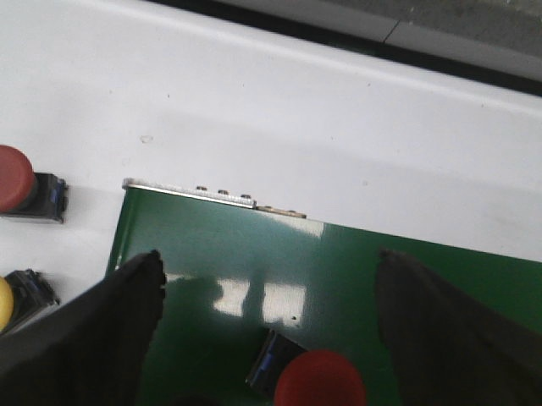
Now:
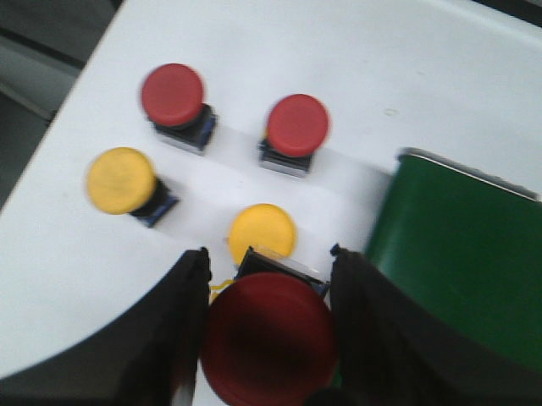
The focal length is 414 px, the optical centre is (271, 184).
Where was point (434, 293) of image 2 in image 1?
[168, 315]
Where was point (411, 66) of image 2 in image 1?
[160, 90]
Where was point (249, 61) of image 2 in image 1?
out of view
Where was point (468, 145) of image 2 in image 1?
[227, 155]
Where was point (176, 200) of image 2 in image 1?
out of view
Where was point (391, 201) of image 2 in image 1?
[117, 236]
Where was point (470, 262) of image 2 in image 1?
[200, 276]
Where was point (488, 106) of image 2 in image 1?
[239, 116]
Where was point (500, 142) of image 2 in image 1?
[256, 147]
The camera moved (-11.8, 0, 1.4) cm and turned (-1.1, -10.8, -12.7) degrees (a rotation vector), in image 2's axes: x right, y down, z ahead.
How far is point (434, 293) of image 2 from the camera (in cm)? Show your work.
In image 1: (168, 315)
Lens distortion: small
Without the rotation = (168, 315) rotated by (1.1, 10.8, 12.7) degrees = (224, 286)
Disparity in x = 224 − 434 = -210 px
Pixels from centre = 224 − 271 = -47 px
Depth = (focal length × move right − pixels from centre × move ahead) ÷ disparity = (414 × (-11.8) − (-47) × 1.4) ÷ (-210) = (-4885.2 − (-65.8)) ÷ (-210) = -4819.4 ÷ (-210) = 22.9 cm
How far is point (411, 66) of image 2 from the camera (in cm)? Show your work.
In image 1: (160, 90)
Lens distortion: small
Without the rotation = (160, 90) rotated by (1.1, 10.8, 12.7) degrees = (263, 71)
Disparity in x = 263 − 411 = -148 px
Pixels from centre = 263 − 271 = -8 px
Depth = (focal length × move right − pixels from centre × move ahead) ÷ disparity = (414 × (-11.8) − (-8) × 1.4) ÷ (-148) = (-4885.2 − (-11.2)) ÷ (-148) = -4874 ÷ (-148) = 32.9 cm
